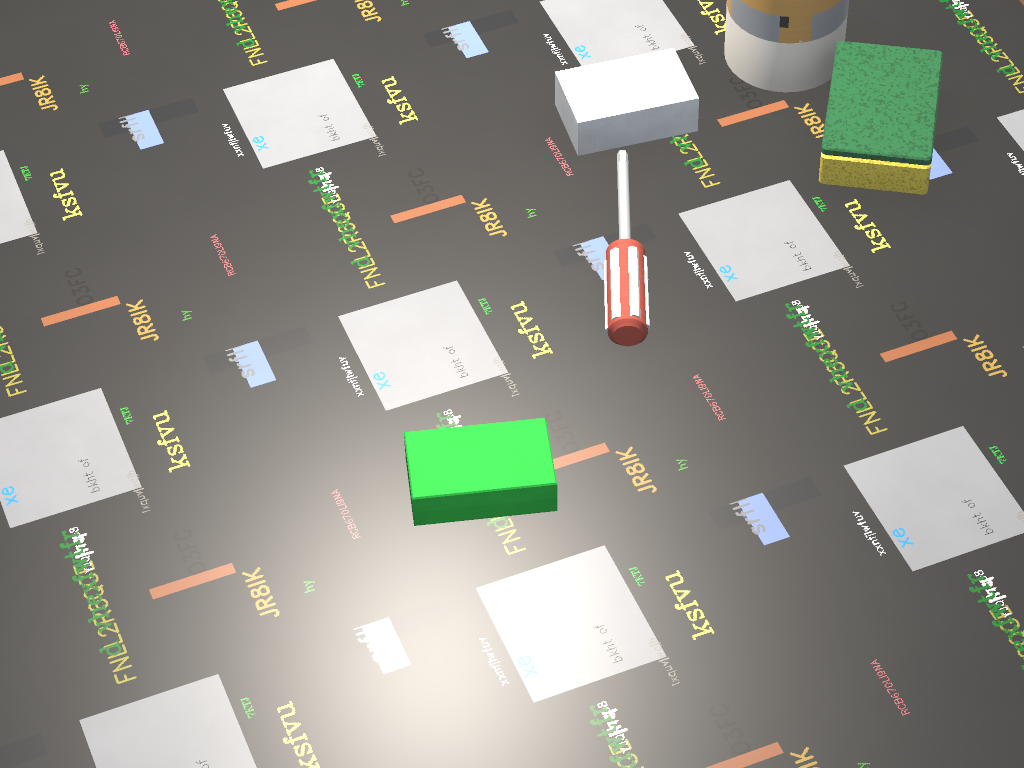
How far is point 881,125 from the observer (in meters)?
1.582

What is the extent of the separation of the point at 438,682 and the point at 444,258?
1.013 feet

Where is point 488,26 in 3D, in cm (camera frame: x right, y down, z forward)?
(-1.5, -23.2, 169.9)

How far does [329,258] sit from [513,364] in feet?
0.460

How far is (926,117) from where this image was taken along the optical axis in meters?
1.586

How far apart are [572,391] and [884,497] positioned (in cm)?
18.7

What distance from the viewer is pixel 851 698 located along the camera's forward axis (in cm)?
133.6

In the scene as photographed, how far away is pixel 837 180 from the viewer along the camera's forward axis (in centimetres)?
158.6

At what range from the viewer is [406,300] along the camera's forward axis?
1533 mm

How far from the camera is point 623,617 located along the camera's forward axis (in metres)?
1.373

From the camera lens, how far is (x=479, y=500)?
4.619 feet

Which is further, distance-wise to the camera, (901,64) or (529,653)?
(901,64)

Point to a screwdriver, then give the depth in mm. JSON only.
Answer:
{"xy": [626, 274], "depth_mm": 1510}

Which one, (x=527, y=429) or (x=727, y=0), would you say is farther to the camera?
(x=727, y=0)

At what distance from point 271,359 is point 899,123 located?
1.332ft

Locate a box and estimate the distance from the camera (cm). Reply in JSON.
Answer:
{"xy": [480, 471], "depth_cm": 141.2}

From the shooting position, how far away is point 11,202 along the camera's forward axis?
1.596 metres

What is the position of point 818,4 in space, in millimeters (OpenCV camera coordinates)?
(187, -232, 1602)

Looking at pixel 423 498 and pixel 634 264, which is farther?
pixel 634 264
